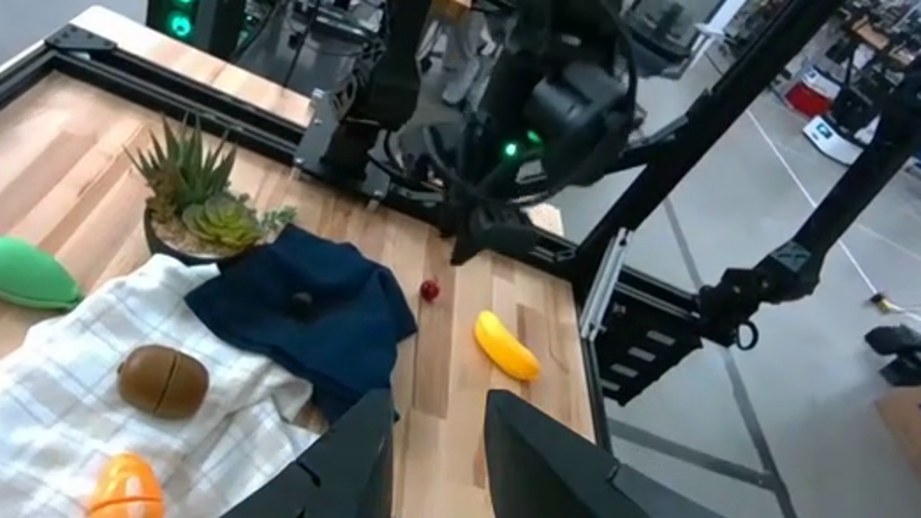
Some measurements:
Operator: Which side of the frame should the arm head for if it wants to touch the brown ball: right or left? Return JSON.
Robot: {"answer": "left"}
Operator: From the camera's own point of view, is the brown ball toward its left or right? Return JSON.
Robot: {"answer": "left"}
